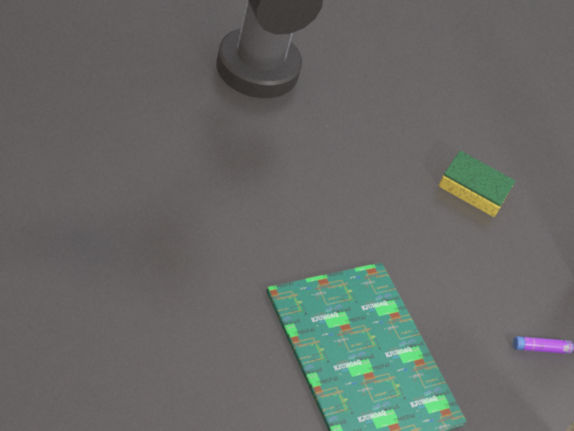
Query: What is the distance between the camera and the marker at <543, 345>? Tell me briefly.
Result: The camera is 1.29 meters from the marker at <543, 345>.
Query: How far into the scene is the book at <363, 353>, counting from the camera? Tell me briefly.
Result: 1.23 meters.
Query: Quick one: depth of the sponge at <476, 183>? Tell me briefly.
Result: Somewhere near 1.43 meters.
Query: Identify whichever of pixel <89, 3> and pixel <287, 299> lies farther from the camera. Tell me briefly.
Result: I'd go with pixel <89, 3>.
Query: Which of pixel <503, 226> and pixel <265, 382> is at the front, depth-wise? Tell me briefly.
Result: Pixel <265, 382>.
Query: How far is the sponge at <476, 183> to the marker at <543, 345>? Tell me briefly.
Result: Best guess: 0.26 meters.
